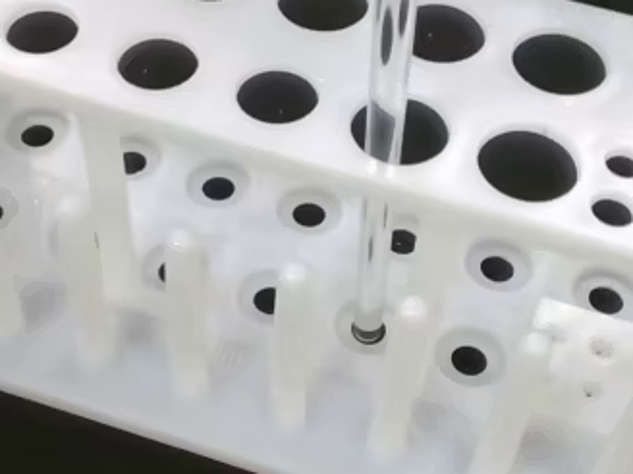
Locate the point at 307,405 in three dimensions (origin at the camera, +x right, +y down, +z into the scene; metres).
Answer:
(-0.002, 0.044, 0.307)

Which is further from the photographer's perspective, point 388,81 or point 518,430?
point 518,430

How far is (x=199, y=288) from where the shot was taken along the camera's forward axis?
271mm

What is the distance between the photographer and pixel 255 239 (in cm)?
33.9

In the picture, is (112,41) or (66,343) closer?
(112,41)

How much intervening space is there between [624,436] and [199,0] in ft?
0.477

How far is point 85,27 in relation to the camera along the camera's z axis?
26.8 centimetres

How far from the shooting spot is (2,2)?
27.2 centimetres

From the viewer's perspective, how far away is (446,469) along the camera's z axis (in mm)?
297

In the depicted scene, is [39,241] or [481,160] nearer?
[481,160]

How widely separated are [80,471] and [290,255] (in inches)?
3.32

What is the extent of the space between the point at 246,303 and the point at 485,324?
2.61 inches

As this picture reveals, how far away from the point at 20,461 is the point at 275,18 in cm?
12.9

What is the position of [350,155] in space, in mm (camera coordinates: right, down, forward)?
(7, -17, 249)

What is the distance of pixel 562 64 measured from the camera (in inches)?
11.20

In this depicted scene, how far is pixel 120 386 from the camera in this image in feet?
1.010

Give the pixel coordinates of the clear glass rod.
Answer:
(388, 91)

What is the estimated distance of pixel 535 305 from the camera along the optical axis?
0.327 meters
